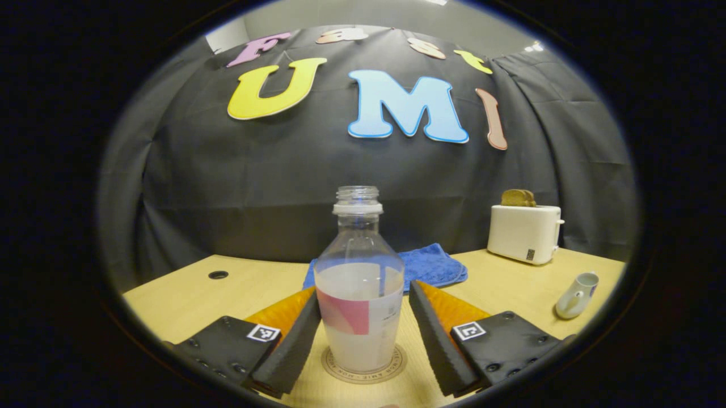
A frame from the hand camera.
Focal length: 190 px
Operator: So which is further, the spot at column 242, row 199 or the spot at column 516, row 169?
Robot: the spot at column 516, row 169
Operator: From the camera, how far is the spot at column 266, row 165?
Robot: approximately 43.2 cm
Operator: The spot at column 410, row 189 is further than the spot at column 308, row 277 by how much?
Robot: approximately 13.4 cm
